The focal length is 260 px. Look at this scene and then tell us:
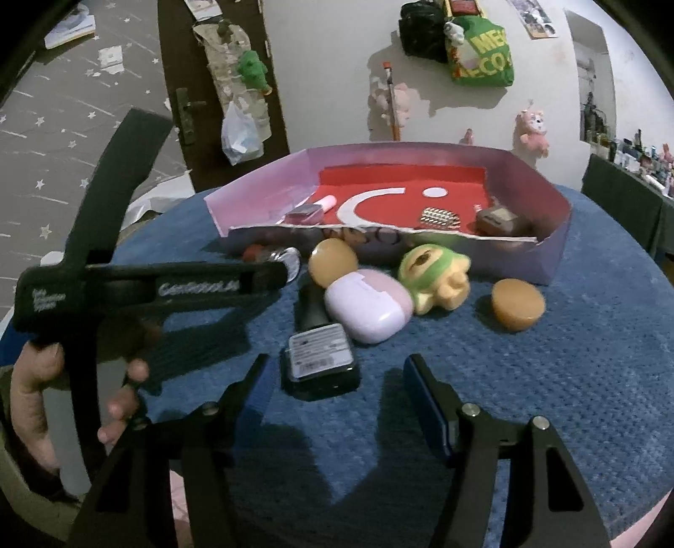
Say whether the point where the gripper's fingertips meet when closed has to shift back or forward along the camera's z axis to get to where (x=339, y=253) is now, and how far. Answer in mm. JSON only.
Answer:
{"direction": "forward", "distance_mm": 53}

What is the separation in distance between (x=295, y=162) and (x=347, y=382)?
342mm

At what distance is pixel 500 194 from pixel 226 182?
42.93 inches

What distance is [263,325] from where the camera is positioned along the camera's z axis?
0.172 m

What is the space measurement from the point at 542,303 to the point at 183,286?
0.192 m

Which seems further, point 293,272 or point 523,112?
point 523,112

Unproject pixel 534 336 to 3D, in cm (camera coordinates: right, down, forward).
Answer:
(12.2, 2.7, 12.5)

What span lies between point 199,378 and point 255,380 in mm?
82

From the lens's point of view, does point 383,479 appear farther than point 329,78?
No

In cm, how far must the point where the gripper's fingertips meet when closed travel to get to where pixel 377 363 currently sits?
2.2

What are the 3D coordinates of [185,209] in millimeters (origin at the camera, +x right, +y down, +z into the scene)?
(-346, -191, 494)

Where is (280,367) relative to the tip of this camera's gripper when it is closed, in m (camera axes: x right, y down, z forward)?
(-0.034, 0.007, 0.013)

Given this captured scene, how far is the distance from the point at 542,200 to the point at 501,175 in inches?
5.87

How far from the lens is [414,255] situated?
156 mm

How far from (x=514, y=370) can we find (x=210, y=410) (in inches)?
5.65

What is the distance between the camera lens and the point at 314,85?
1108 millimetres

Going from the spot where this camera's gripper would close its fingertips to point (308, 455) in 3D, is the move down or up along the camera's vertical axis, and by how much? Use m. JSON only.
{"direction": "down", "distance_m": 0.038}

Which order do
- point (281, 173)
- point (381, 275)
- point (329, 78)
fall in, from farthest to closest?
point (329, 78) → point (281, 173) → point (381, 275)

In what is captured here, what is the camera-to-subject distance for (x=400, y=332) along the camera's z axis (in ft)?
0.490

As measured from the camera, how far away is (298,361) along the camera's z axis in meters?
0.121

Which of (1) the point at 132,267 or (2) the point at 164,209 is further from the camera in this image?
(2) the point at 164,209

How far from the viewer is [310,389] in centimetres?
11.8

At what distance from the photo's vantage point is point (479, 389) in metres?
0.111

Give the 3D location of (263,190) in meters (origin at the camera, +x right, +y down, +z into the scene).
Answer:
(-0.095, -0.131, 0.304)

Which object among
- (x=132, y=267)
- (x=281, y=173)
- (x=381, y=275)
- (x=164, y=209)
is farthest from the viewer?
(x=164, y=209)

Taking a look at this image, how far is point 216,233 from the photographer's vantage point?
322mm

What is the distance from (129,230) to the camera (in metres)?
0.594
